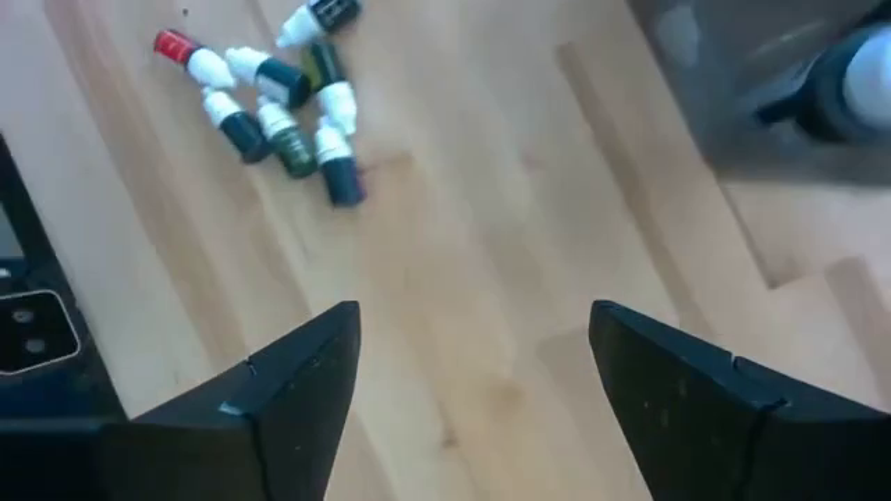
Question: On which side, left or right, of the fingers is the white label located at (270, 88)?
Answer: Left, that's it.

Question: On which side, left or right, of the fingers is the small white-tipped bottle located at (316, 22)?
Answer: Left, that's it.

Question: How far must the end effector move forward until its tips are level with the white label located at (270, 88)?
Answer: About 15.9cm, forward only.

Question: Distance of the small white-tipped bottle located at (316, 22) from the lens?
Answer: It's roughly 23.5cm from the lens.

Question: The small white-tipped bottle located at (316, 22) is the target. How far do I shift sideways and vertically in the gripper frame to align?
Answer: Move the gripper 7.7cm to the left and 8.4cm up.

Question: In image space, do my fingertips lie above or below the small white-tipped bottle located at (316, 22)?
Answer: In the image, the fingertips are below the small white-tipped bottle located at (316, 22).

